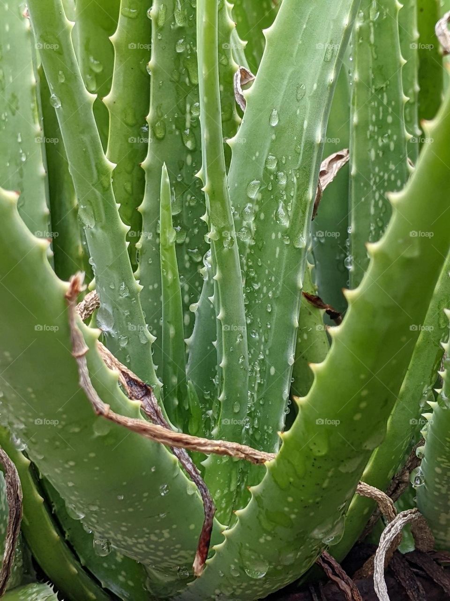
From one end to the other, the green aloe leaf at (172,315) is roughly 0.15 meters.
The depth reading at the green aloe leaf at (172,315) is 0.56 meters.
